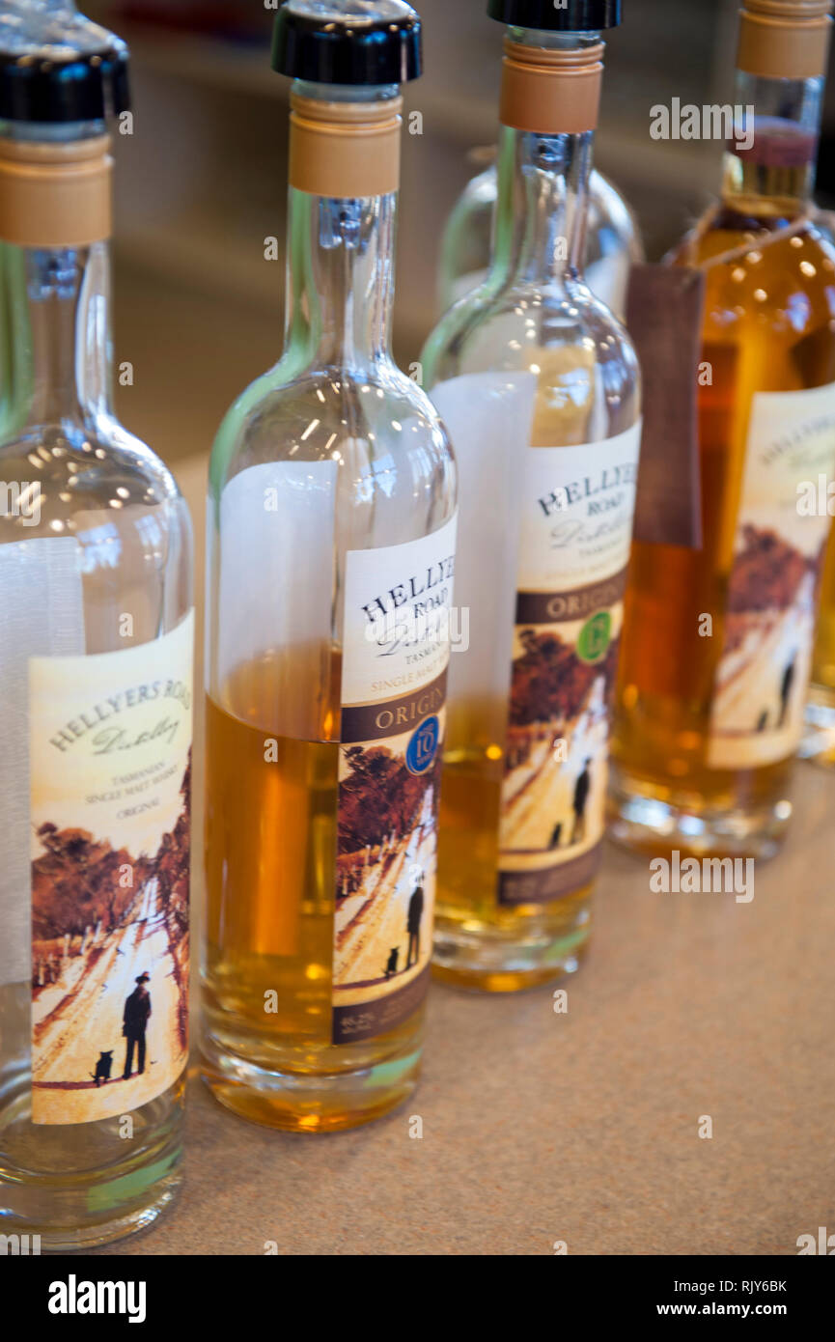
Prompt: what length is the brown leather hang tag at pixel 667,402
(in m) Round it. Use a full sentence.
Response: The longest measurement of the brown leather hang tag at pixel 667,402 is around 0.10m.

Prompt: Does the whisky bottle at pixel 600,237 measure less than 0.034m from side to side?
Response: no

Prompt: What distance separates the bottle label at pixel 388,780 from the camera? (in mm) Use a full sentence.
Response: The bottle label at pixel 388,780 is at a depth of 741mm.

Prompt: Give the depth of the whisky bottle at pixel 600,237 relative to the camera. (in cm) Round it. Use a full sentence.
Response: The camera is separated from the whisky bottle at pixel 600,237 by 96cm.

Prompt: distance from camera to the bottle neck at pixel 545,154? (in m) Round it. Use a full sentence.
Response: From where the picture was taken, the bottle neck at pixel 545,154 is about 0.77m away.

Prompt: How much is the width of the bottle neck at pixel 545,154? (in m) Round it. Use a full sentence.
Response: The bottle neck at pixel 545,154 measures 0.03m across.

